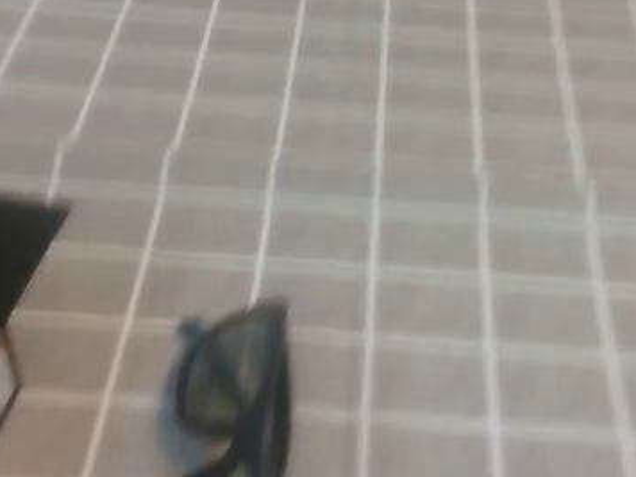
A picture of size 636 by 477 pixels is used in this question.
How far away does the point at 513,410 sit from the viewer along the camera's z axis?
0.407 m

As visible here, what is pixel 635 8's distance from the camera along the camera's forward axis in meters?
0.627

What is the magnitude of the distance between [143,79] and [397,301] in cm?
19.5

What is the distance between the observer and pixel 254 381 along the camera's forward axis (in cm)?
39.3

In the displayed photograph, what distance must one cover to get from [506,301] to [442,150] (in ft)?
0.336

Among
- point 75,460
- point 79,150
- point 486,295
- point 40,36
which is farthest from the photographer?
point 40,36

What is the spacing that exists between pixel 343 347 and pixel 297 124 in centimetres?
14.7

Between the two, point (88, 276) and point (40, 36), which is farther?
point (40, 36)

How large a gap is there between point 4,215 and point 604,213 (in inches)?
10.33

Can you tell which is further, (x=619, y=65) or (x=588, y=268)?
(x=619, y=65)

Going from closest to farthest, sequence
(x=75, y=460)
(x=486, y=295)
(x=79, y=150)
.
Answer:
1. (x=75, y=460)
2. (x=486, y=295)
3. (x=79, y=150)

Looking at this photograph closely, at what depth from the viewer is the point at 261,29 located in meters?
0.593

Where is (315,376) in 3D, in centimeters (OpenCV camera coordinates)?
(-0.1, 5.3, 41.6)

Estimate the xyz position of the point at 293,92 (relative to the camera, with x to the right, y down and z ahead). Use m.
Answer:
(-0.012, -0.075, 0.552)

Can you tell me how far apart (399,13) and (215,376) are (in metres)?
0.285

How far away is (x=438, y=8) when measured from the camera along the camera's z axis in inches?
24.36

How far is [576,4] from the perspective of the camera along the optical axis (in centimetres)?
62.7

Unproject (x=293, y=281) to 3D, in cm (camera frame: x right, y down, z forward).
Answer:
(-1.0, 1.8, 45.3)

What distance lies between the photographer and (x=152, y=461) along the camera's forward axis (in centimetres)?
38.6

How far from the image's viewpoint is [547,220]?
0.487 m

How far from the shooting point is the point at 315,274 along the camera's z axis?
17.97 inches

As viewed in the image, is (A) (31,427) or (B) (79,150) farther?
(B) (79,150)

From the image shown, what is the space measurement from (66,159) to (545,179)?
0.225m
